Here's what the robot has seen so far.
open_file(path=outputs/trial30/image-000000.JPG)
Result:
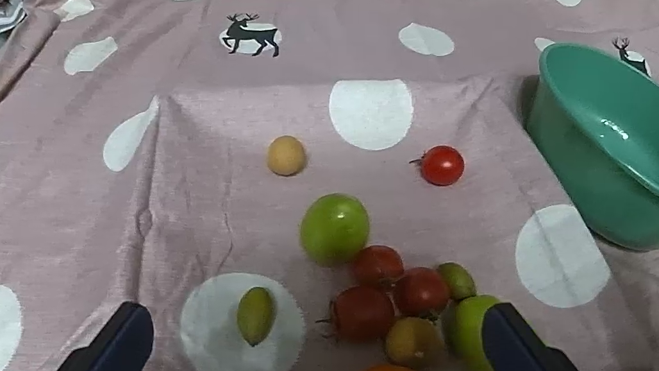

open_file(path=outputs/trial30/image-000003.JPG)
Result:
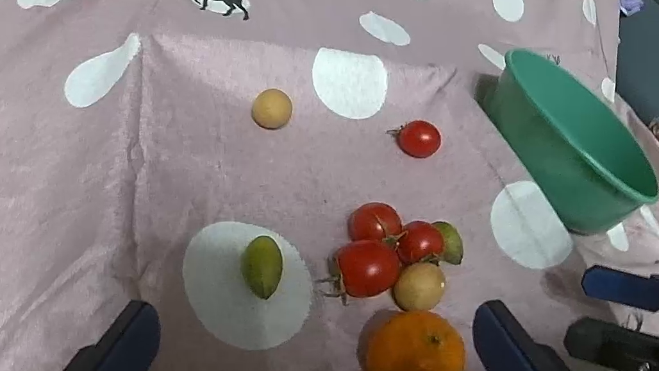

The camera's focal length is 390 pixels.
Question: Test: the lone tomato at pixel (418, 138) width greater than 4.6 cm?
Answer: no

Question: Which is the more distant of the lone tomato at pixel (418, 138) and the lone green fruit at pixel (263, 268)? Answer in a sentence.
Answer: It's the lone tomato.

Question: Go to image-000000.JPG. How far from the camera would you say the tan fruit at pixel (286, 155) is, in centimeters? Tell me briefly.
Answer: 26.6 cm.

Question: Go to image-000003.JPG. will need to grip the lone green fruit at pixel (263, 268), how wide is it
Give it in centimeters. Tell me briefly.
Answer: Close to 2.0 cm.

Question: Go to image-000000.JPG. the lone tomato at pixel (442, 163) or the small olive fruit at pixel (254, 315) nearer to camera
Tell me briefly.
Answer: Looks like the small olive fruit.

